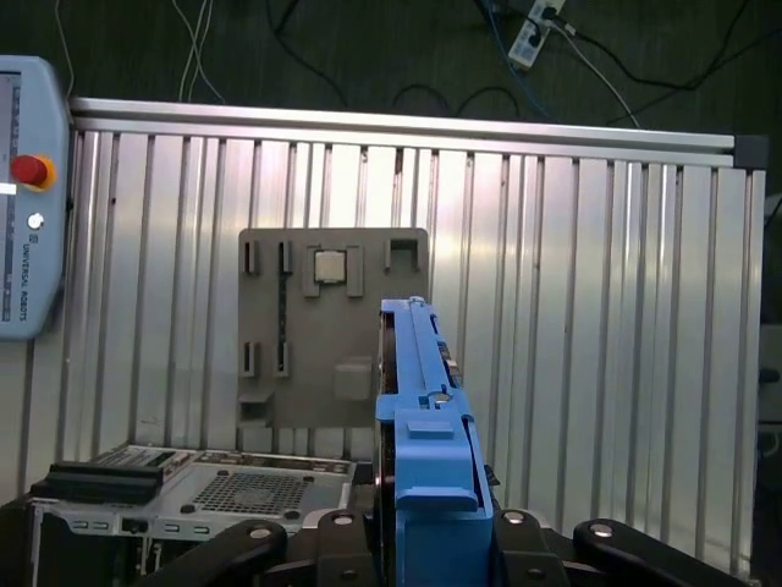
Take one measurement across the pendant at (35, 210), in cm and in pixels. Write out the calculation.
True size ≈ 29.3 cm
Endpoints: (35, 56), (35, 336)
Apparent size = 336 − 56 = 280 px
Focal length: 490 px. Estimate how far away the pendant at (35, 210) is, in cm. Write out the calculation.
Depth = focal length × true size / apparent size = 490 × 29.3 / 280 = 51.3 cm
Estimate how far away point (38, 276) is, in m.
0.50
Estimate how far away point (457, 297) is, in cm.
54.3
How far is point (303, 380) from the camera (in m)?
0.53
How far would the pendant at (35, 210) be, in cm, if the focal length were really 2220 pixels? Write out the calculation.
Depth = focal length × true size / apparent size = 2220 × 29.3 / 280 = 232.3 cm
